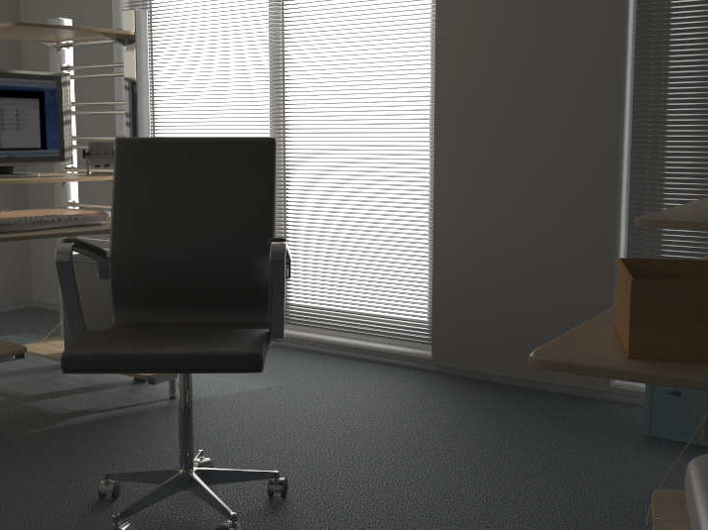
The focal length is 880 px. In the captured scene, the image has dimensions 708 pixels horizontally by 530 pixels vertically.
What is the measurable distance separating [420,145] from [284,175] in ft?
2.88

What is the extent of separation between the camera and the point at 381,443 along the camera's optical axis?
304 cm

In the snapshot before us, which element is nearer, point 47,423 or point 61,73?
point 47,423

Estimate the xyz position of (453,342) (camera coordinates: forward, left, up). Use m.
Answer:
(3.90, -0.44, -0.34)

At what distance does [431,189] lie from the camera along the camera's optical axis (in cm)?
395

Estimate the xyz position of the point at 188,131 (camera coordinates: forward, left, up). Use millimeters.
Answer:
(4839, 915, 742)

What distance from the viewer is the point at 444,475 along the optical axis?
9.06 ft

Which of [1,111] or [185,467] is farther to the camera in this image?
[1,111]

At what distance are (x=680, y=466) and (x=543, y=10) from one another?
180 centimetres

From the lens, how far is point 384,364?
4.07m

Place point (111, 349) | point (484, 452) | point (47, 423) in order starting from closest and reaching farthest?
1. point (111, 349)
2. point (484, 452)
3. point (47, 423)

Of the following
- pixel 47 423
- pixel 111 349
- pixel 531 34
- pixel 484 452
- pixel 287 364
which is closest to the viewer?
pixel 111 349

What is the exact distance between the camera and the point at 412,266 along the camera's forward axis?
13.3ft

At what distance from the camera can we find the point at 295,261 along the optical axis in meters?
4.40

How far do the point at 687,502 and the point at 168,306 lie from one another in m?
1.53

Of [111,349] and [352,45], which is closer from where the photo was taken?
[111,349]

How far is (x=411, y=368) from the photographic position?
13.1 feet

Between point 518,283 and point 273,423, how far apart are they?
1.20m

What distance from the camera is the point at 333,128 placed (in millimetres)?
4178

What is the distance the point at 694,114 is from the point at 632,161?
29 cm

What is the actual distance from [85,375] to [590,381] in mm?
2156

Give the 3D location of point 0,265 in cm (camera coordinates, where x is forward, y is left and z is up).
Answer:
(525, 213, 0)

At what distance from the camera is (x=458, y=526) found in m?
2.40
